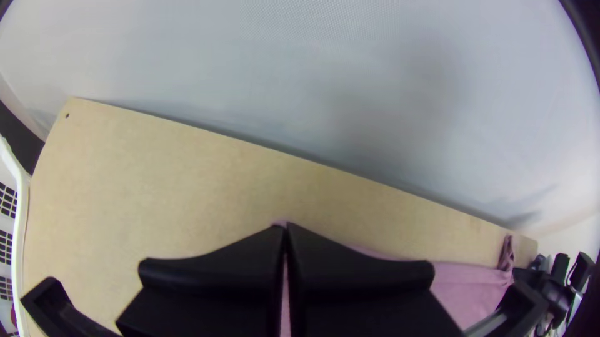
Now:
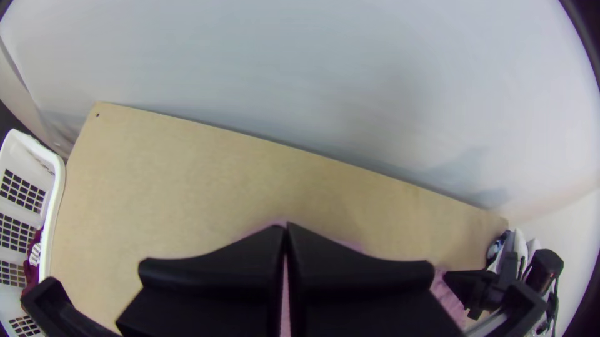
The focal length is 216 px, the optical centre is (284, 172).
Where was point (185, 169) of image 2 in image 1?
[181, 209]
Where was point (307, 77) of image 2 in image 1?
[405, 62]
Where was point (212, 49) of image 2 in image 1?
out of view
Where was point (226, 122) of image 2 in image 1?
[248, 129]
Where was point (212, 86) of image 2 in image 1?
[227, 67]
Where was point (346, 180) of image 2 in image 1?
[418, 221]
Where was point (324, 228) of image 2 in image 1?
hidden
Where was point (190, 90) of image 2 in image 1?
[190, 74]
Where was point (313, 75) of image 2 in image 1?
[415, 61]
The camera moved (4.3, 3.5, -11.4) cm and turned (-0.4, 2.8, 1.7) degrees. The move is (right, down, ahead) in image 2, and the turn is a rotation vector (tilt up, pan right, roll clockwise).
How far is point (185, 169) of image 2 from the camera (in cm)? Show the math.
In image 1: (181, 209)
Lens distortion: too large to triangulate
Depth by eye ~ 26.7 cm
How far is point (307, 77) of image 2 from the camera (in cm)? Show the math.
In image 1: (405, 62)
Lens distortion: too large to triangulate
Depth by eye ~ 22.3 cm
